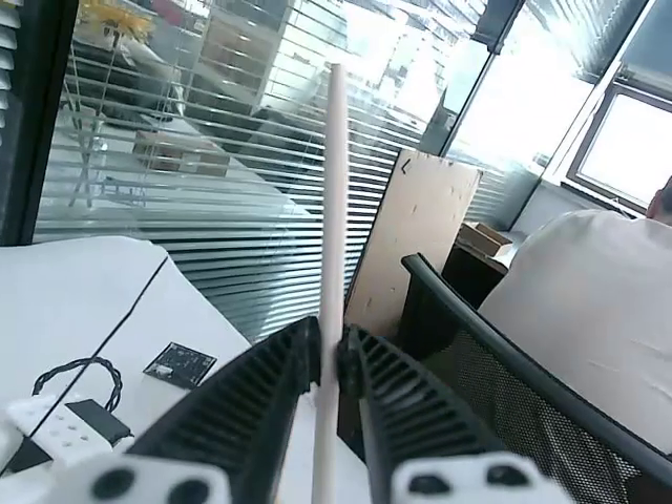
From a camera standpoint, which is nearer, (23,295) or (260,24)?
(23,295)

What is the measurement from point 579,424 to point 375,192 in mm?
734

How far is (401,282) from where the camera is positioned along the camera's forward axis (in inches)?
51.05

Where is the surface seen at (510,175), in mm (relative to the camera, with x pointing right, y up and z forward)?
(560, 262, 1623)

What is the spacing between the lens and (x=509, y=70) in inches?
50.16

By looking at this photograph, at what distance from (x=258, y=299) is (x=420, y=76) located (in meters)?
0.602

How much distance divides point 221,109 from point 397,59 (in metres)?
0.398

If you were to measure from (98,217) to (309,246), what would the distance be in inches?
18.29

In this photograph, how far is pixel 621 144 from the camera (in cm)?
185.4

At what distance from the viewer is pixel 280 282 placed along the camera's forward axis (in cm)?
106.0

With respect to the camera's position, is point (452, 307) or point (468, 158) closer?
point (452, 307)

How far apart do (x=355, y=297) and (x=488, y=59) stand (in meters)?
0.675

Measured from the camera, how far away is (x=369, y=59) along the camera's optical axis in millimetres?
905

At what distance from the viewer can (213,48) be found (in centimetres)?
69.3

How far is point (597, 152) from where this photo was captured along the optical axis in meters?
1.901

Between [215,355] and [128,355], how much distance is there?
98 mm

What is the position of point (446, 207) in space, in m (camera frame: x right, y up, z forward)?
(0.271, 0.122, 1.287)

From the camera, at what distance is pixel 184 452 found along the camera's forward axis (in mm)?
84

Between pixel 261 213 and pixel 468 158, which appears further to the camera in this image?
pixel 468 158

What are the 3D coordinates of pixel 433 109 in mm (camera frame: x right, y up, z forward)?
(204, 338, 1124)

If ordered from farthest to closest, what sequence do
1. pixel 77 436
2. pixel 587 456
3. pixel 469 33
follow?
1. pixel 469 33
2. pixel 587 456
3. pixel 77 436

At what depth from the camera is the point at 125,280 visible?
62.3cm

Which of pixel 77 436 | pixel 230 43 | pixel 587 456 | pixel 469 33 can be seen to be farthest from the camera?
pixel 469 33
